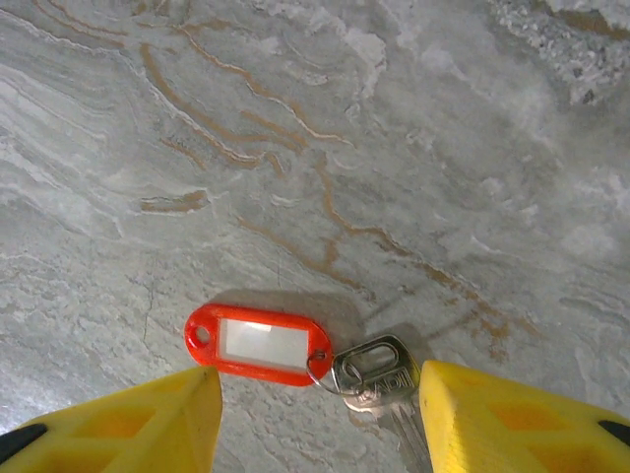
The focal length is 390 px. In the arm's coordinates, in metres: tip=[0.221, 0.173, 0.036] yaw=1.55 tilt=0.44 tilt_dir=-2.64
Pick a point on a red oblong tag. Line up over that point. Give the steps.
Red oblong tag: pixel (258, 343)
Where the gripper would land: (336, 351)
Error right in the image: about -0.024 m
Error up in the image: about 0.001 m
Image right, in the arm's axes = (cos(yaw), sin(yaw)) = (cos(1.55), sin(1.55)) = (0.021, 1.000)
Image up, in the arm's axes = (-sin(yaw), cos(yaw)) = (-1.000, 0.021)
Move = error right * image right + error up * image up = -0.024 * (0.021, 1.000) + 0.001 * (-1.000, 0.021) = (-0.002, -0.024) m
Goal = tip + move = (0.221, 0.173) + (-0.002, -0.024) = (0.219, 0.149) m
Distance to move = sqrt((-0.002)^2 + (-0.024)^2) = 0.024 m
Lined up already (within 0.02 m)? 0.024 >= 0.02, so no
